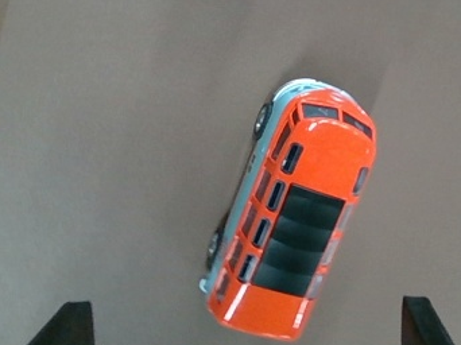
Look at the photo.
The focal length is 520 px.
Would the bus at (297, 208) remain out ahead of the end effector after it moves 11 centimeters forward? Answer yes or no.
no
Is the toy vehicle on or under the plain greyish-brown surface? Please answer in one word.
On
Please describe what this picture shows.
The picture shows an orange and pale blue toy van with a dark roof section on a plain greyish-brown surface, with two dark gripper tips at the lower edge.
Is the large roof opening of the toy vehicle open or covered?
It appears open.
